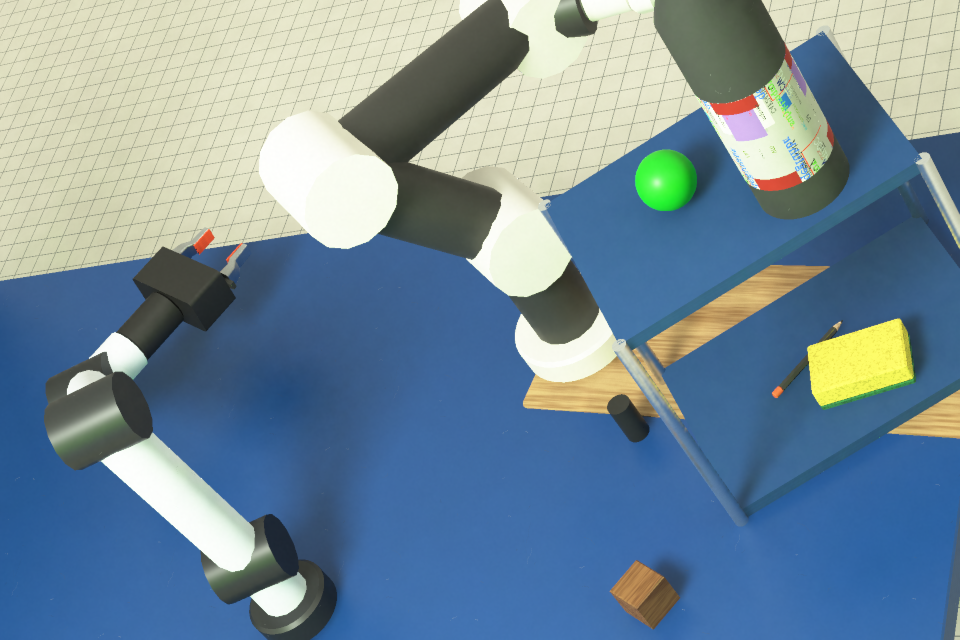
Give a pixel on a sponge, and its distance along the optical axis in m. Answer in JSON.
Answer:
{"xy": [861, 364], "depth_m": 2.190}

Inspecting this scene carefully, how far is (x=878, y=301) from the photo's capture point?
2271 mm

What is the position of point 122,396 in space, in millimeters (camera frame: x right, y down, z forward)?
(-336, 72, 2119)

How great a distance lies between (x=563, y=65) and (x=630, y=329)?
1.586 feet

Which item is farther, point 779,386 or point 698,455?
point 779,386

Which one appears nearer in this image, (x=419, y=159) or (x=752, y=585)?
(x=752, y=585)

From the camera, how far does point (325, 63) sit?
4.276m

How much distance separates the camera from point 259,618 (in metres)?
2.377

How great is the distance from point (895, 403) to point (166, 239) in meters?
2.227

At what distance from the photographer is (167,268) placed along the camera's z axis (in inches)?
104.79

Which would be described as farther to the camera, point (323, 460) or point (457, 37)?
point (323, 460)

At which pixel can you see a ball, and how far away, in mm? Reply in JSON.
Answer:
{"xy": [666, 180], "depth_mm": 2044}

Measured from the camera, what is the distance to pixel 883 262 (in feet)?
7.547

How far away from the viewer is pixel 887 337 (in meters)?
2.195

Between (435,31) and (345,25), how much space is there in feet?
0.769

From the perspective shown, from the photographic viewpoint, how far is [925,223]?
230.7 cm

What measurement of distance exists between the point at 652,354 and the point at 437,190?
28.8cm

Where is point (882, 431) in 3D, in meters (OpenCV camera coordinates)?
(0.389, 0.108, 2.176)

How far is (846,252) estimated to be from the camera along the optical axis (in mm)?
2355
